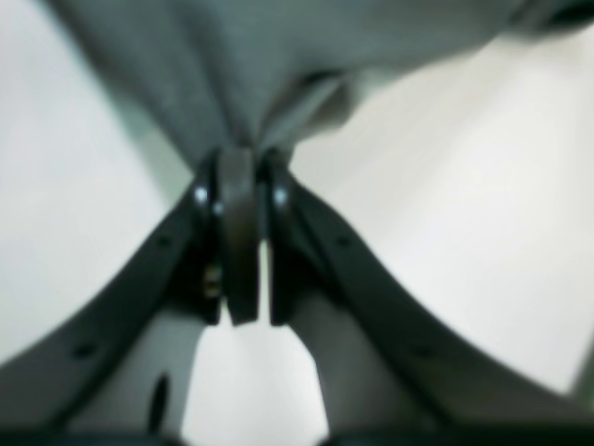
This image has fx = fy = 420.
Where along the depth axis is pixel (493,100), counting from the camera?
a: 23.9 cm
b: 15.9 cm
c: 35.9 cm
a
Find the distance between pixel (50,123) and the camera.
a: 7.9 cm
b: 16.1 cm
b
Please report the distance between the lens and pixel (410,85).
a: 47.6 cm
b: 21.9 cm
b
